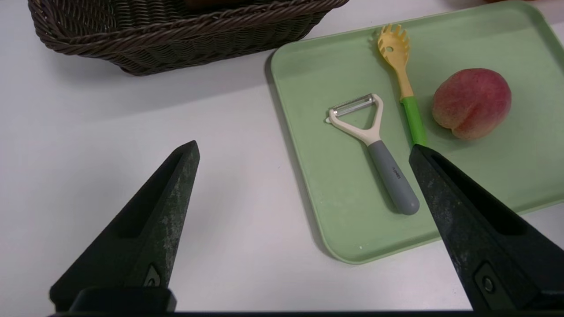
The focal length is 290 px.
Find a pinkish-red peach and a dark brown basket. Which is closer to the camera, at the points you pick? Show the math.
Pinkish-red peach: pixel (472, 103), depth ≈ 28.1 cm
Dark brown basket: pixel (132, 44), depth ≈ 24.5 cm
Depths: 24.5 < 28.1
Closer: dark brown basket
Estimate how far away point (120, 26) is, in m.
0.353
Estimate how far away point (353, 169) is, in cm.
31.7
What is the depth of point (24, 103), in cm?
32.9
